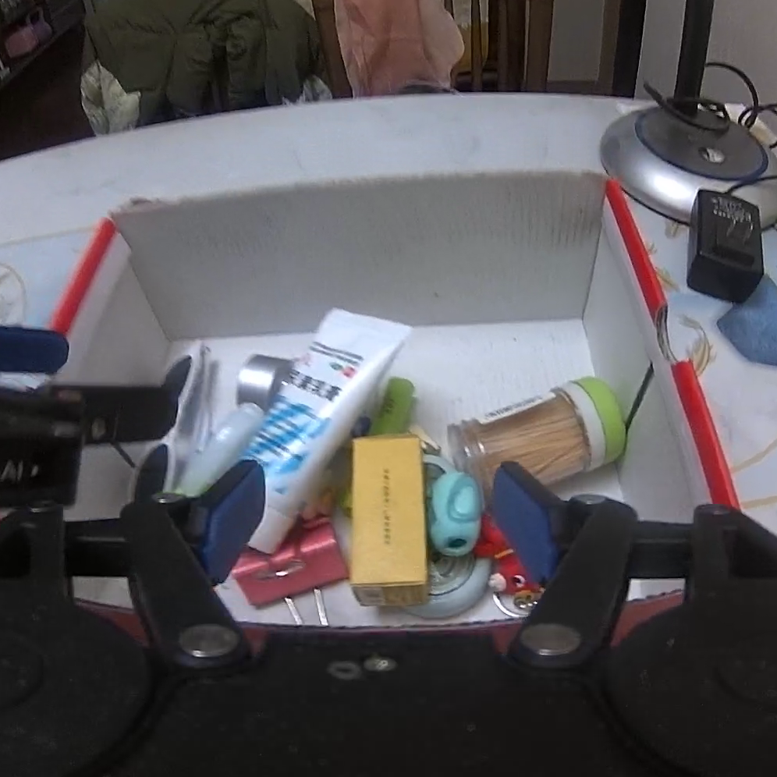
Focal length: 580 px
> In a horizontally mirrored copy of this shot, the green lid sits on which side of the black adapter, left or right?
Right.
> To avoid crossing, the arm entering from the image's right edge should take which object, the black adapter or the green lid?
The black adapter.
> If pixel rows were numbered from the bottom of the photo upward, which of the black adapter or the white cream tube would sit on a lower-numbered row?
The white cream tube.
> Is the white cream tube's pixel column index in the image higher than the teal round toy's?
No.
